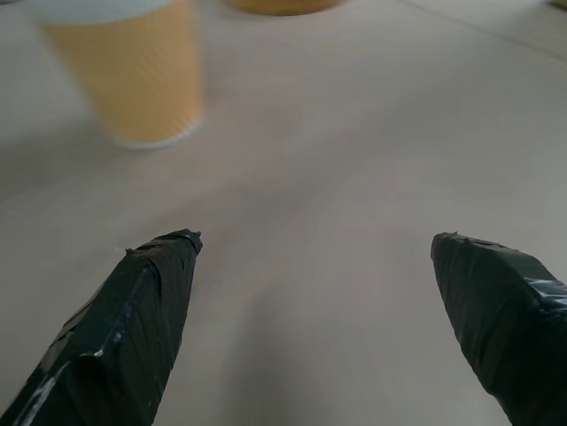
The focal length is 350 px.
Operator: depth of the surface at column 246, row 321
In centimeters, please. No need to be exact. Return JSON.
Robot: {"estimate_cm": 12}
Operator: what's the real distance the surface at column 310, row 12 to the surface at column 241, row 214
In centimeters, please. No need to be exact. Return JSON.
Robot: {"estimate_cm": 22}
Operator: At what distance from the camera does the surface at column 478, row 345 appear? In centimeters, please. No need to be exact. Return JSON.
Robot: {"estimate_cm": 8}
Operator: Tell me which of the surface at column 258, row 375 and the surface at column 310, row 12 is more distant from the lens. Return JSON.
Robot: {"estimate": "surface at column 310, row 12"}
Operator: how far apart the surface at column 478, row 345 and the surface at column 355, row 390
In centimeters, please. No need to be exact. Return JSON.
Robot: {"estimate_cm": 4}
